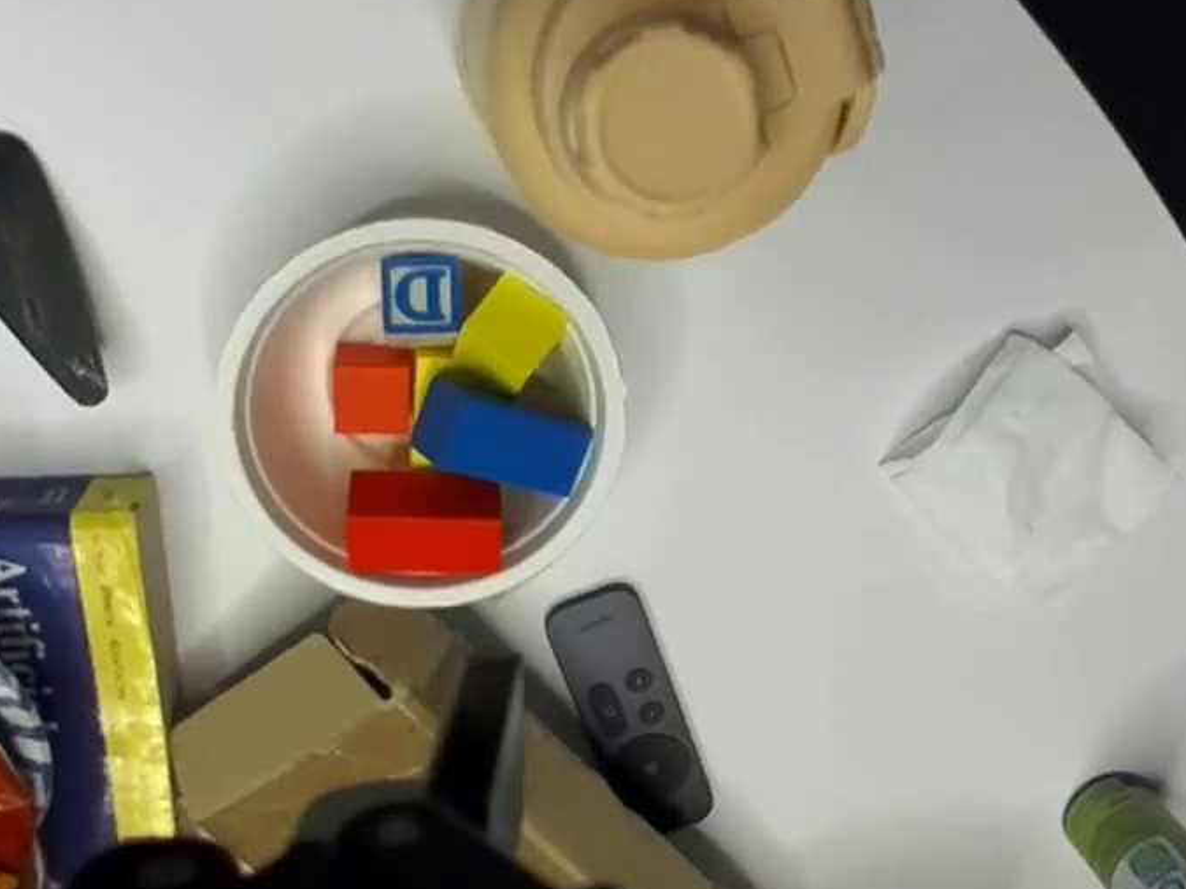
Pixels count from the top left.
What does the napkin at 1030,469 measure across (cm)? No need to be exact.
11 centimeters

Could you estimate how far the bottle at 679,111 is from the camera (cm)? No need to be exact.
27 centimeters

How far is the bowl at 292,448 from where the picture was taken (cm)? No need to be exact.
52 centimeters

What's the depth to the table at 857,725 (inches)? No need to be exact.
26 inches

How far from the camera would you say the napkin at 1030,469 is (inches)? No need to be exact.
23 inches

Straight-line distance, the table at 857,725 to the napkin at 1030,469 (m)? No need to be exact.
0.16 meters

